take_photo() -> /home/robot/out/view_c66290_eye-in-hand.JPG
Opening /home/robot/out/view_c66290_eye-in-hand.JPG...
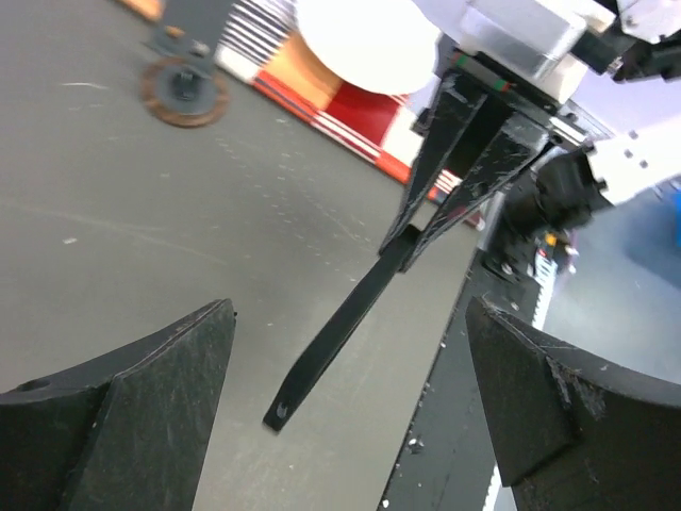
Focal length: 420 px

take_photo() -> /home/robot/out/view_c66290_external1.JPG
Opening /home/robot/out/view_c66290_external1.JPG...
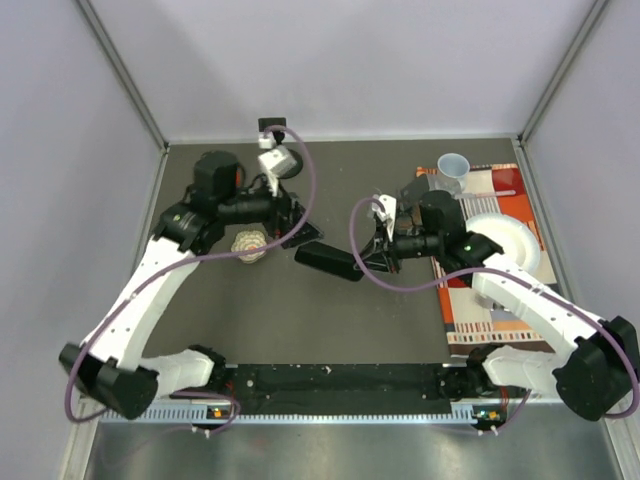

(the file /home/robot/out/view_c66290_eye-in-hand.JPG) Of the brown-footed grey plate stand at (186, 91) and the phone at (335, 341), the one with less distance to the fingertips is the phone.
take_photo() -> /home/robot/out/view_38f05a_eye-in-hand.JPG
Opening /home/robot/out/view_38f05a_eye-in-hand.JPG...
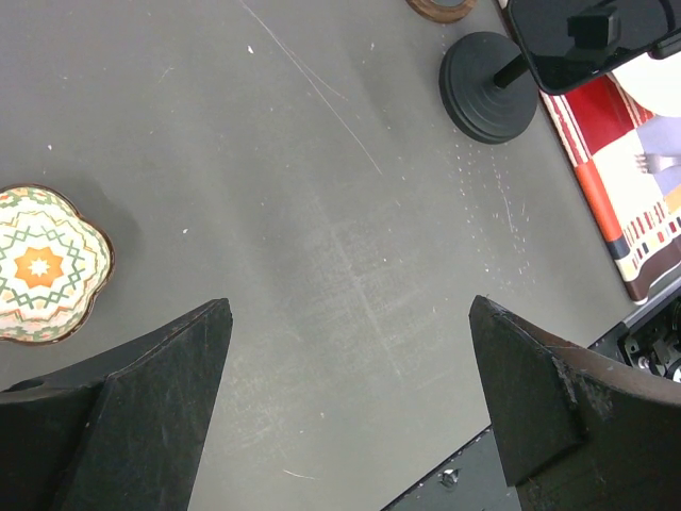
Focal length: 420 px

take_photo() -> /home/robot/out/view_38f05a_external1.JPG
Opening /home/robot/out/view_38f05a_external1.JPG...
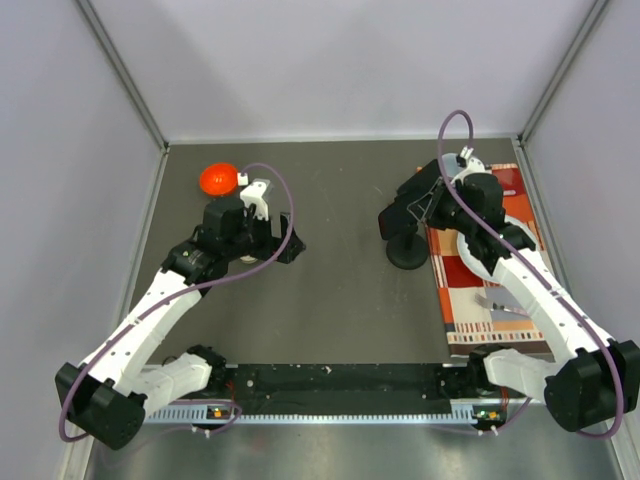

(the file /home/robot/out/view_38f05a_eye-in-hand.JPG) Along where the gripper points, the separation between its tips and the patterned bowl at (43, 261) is 9.3cm.
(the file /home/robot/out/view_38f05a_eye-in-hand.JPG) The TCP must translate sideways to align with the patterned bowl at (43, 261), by 20.6cm left.
